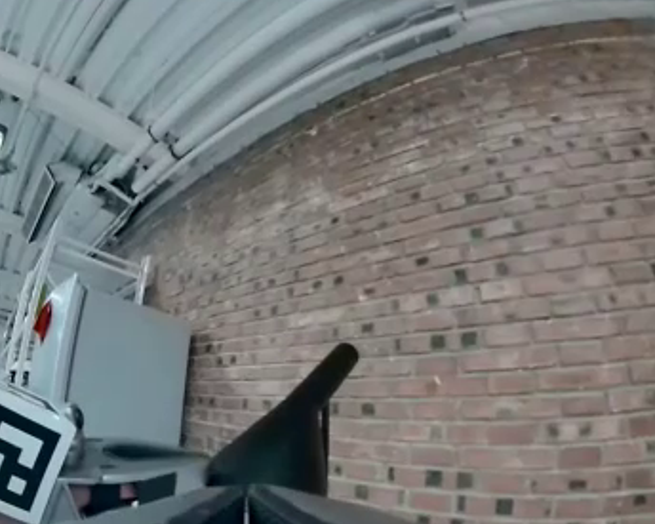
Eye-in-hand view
**Question:** The point at <311, 225> is how far from the point at <461, 197>?
A: 809 millimetres B: 339 millimetres C: 219 millimetres D: 523 millimetres
**Answer:** D: 523 millimetres

**Question:** Estimate the camera's range to the point at <88, 267>.
A: 621 millimetres B: 1296 millimetres C: 298 millimetres D: 143 millimetres
**Answer:** B: 1296 millimetres

**Question:** What's the camera's distance to the point at <461, 197>?
A: 1635 millimetres B: 904 millimetres
**Answer:** B: 904 millimetres

**Question:** I'd like to know which is nearer the camera: the point at <277, 248> or the point at <158, 351>.
A: the point at <277, 248> B: the point at <158, 351>
**Answer:** B: the point at <158, 351>

**Question:** Along the viewing direction, how far away is the point at <311, 225>?
A: 1130 millimetres B: 578 millimetres
**Answer:** A: 1130 millimetres

**Question:** Would you say the point at <33, 258> sits under 6000 millimetres away from the camera?
A: No B: Yes
**Answer:** B: Yes

**Question:** How far does the camera sit from the point at <105, 250>?
A: 3451 millimetres B: 2221 millimetres C: 5364 millimetres D: 8336 millimetres
**Answer:** B: 2221 millimetres

